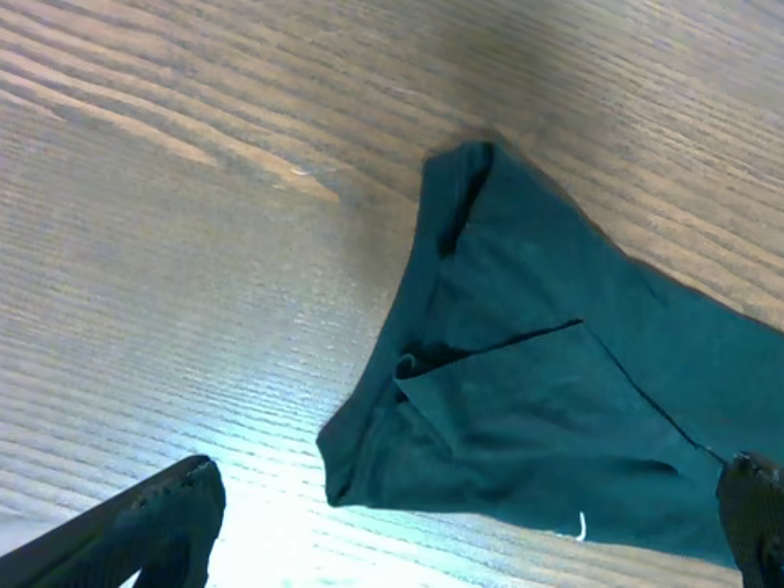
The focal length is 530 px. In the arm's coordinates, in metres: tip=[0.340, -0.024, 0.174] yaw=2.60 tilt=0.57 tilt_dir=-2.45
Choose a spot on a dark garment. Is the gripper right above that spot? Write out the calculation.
Dark garment: pixel (569, 386)
Going straight down, the gripper lands at: (397, 387)
Offset right in the image ≈ 0.094 m
Offset up in the image ≈ -0.001 m
Image right, in the arm's axes = (cos(yaw), sin(yaw)) = (cos(2.60), sin(2.60)) = (-0.857, 0.516)
Image up, in the arm's axes = (-sin(yaw), cos(yaw)) = (-0.516, -0.857)
Move = offset right · image right + offset up · image up = 0.094 · (-0.857, 0.516) + (-0.001) · (-0.516, -0.857) = (-0.080, 0.049) m
Target = tip + move = (0.340, -0.024) + (-0.080, 0.049) = (0.260, 0.025) m
Distance to move = √((-0.080)² + 0.049²) = 0.094 m
Lined up (within 0.02 m)? 0.094 ≥ 0.02, so no
